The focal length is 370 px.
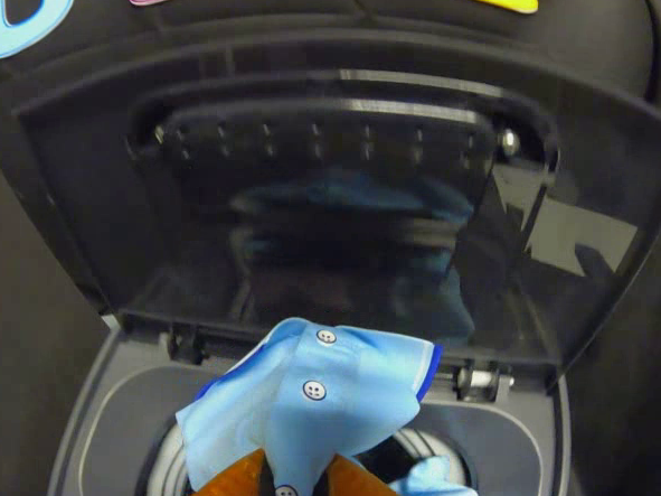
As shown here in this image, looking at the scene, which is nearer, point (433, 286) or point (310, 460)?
point (310, 460)

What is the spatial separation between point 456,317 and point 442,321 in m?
0.010

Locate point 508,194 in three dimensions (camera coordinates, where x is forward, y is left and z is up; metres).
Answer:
(0.160, -0.085, 0.032)

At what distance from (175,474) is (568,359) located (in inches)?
13.62

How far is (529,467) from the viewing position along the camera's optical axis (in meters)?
0.193

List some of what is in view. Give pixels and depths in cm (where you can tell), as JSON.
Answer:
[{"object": "light blue shirt", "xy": [311, 403]}, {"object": "grey top-loading washer", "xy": [111, 442], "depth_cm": 21.4}, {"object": "raised lid", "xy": [357, 185], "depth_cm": 16.9}]

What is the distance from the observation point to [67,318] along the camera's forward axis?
247 millimetres

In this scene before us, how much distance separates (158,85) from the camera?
14.2 cm

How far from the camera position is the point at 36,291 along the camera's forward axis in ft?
0.696

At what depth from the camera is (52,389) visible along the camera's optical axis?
0.214 m

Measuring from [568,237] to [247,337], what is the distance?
22.9cm

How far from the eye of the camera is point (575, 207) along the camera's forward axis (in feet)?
0.511

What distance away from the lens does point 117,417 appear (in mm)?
230

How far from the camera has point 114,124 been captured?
15.7 centimetres

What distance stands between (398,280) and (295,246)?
6.1cm

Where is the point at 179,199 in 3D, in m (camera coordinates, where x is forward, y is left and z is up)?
(0.186, 0.080, 0.032)

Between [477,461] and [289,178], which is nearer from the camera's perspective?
[289,178]

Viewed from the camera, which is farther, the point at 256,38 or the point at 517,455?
the point at 517,455
